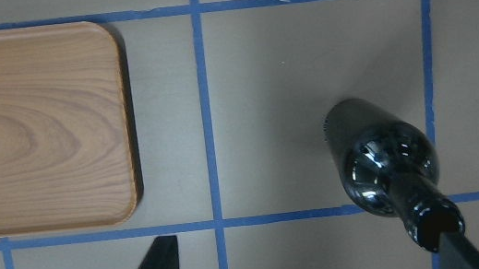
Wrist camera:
The gripper must shift which way to line up with the bottle, left or right?
Right.
Along the approach vector, what's the offset from the TCP to the bottle, in cm?
Approximately 14.0 cm.
